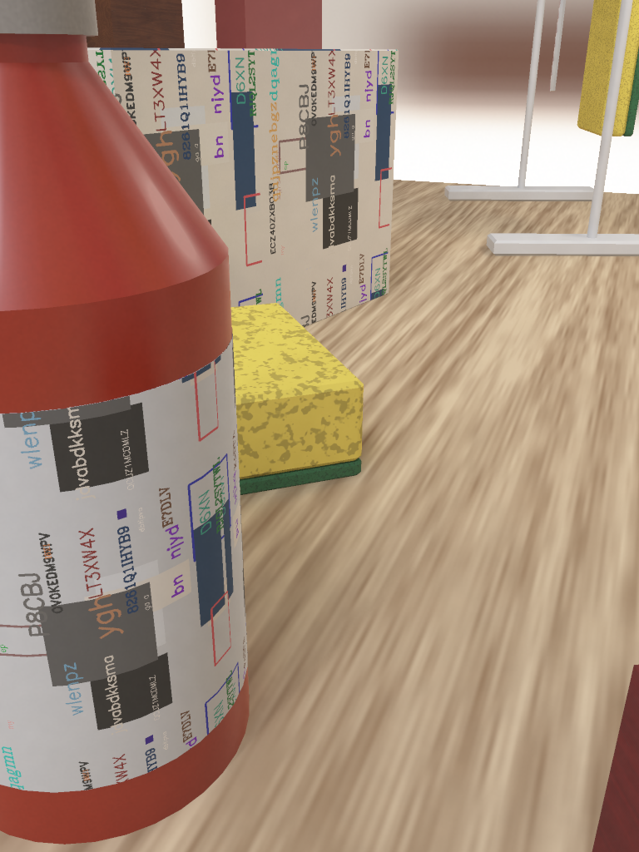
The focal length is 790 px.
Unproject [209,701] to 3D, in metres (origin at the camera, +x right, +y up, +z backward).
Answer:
(-0.023, -0.057, -0.164)

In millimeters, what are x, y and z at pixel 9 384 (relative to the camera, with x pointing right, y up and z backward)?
(-46, 6, -118)

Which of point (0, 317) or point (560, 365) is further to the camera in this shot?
point (560, 365)

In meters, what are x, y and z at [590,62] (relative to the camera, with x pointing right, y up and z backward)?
(0.215, 0.288, -0.628)

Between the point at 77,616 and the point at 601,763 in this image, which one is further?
the point at 601,763

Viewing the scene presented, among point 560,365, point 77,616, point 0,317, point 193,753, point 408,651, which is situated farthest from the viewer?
point 560,365

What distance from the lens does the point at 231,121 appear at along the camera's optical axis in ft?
1.22

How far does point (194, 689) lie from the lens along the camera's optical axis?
159mm

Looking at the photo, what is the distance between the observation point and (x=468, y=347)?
1.411 feet

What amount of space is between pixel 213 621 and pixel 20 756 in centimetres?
4.3

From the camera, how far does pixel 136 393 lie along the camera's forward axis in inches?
4.99

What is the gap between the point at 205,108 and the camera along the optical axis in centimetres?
35.6

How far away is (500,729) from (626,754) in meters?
0.07

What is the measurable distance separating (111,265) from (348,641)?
133 millimetres

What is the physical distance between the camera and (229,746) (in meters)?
0.18

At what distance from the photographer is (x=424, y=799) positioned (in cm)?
17.0

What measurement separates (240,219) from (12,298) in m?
0.29

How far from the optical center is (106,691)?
14.6 cm

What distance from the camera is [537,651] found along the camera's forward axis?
0.21 meters

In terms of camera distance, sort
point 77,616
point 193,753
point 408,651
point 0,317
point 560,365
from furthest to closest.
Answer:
point 560,365 → point 408,651 → point 193,753 → point 77,616 → point 0,317

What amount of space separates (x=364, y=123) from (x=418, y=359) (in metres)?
0.15

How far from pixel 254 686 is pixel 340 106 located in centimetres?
33.6
